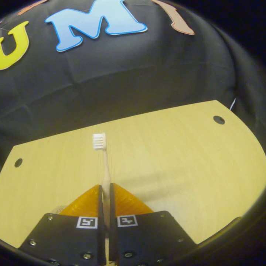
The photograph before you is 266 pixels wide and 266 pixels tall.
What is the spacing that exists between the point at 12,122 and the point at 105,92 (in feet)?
1.69

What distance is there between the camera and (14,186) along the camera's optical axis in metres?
0.22

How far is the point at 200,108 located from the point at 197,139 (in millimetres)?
258

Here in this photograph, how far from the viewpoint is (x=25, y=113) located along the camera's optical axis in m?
0.37

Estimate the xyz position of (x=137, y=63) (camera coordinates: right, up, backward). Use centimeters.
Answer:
(3.4, 29.7, -38.1)

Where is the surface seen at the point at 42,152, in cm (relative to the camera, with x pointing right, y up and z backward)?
(-35.8, -8.8, -36.8)

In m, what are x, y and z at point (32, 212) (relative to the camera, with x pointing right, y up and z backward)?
(-0.259, -0.263, -0.164)

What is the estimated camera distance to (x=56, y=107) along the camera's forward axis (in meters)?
0.41

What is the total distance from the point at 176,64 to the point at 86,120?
500 mm

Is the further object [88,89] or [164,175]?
[88,89]

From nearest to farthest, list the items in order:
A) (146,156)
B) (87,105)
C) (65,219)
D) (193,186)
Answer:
(65,219), (193,186), (146,156), (87,105)

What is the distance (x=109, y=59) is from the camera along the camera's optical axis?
345 mm

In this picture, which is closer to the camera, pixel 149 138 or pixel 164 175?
pixel 164 175

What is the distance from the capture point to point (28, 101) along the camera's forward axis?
0.34m

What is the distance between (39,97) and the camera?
1.145 feet

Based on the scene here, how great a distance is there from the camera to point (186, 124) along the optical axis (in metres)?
0.43

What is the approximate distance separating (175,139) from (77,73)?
431 mm

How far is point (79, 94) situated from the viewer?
40.3 cm

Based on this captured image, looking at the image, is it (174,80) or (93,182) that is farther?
(174,80)

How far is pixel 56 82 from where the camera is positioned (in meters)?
0.34

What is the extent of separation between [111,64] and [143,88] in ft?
0.56

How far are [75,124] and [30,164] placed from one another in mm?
284

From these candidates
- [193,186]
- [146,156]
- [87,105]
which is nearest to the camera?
[193,186]
